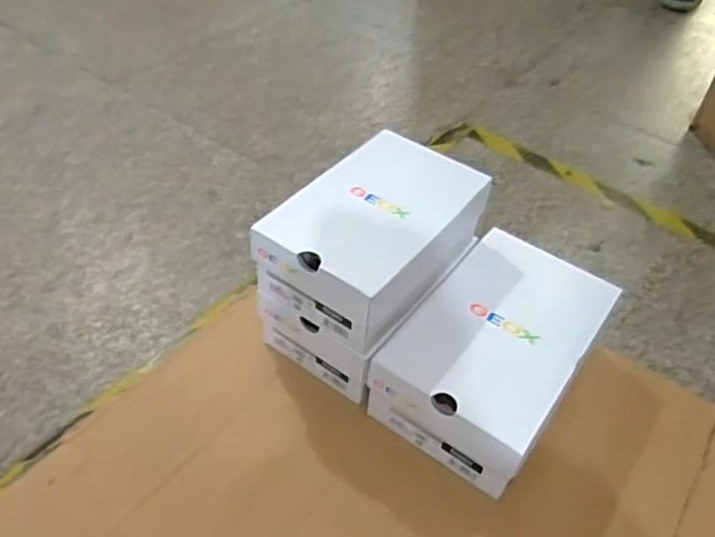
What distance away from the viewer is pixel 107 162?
111.5 cm

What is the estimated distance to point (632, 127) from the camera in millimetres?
1338

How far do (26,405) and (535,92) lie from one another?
3.777ft

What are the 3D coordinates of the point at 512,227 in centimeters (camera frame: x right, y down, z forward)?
(26.2, -7.0, 107.7)

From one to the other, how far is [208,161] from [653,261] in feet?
2.558

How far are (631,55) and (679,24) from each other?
449 mm

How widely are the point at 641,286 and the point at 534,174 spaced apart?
0.301 metres

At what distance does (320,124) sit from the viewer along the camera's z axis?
1259mm

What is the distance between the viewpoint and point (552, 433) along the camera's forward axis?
0.788 meters

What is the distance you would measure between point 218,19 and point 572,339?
3.987 feet

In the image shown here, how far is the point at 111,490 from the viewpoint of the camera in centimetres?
69.5

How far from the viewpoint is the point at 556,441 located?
78.1 cm

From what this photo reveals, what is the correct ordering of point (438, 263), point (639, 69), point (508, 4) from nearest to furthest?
point (438, 263) < point (639, 69) < point (508, 4)

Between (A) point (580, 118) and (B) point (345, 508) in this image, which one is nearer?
(B) point (345, 508)

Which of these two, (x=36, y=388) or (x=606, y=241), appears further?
(x=606, y=241)

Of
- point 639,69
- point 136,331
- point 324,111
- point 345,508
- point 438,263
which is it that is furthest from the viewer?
point 639,69

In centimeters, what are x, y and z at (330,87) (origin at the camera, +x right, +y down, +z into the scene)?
(-5.7, -38.6, 136.0)

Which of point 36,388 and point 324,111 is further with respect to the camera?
point 324,111

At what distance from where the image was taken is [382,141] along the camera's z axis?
842 mm

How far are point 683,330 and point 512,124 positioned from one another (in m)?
0.567

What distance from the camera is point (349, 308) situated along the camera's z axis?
684 mm

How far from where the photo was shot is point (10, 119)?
3.921 feet

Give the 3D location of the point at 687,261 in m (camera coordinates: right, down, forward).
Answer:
(0.545, -0.011, 1.049)
